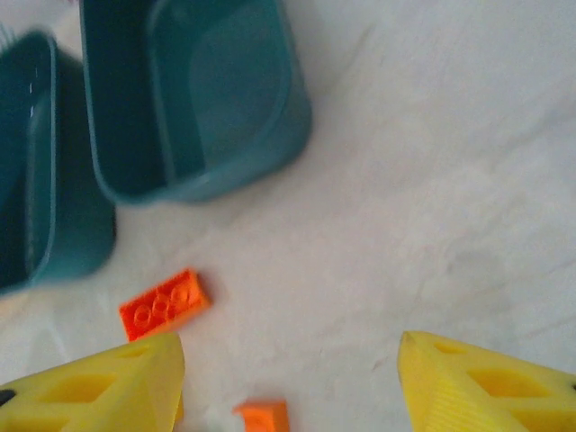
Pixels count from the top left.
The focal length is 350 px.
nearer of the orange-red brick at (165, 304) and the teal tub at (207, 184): the teal tub
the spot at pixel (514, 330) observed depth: 183 millimetres
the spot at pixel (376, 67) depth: 237 millimetres
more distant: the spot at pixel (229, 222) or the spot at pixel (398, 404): the spot at pixel (229, 222)
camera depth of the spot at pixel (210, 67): 304 millimetres
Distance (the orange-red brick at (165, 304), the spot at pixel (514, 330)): 225 millimetres
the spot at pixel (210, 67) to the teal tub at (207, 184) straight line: 133 millimetres
